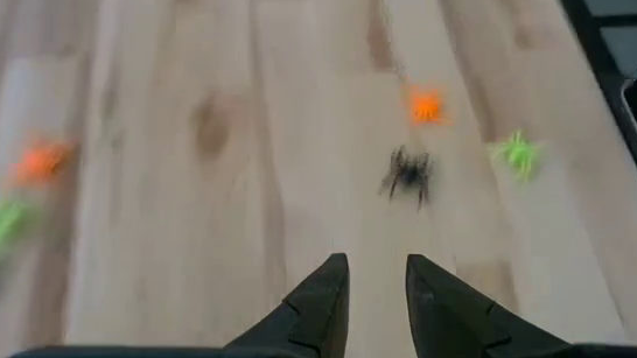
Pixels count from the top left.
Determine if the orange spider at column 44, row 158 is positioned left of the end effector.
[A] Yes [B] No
A
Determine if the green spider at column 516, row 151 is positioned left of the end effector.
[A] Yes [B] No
B
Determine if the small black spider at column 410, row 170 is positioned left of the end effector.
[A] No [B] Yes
A
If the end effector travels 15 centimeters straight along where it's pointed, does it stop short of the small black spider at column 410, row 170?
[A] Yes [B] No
B
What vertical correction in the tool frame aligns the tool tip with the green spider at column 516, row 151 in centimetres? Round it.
Up by 1 centimeter
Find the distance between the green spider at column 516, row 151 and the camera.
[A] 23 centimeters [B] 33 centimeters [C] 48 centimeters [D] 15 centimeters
A
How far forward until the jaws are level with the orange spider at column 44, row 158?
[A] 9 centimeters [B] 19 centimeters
A
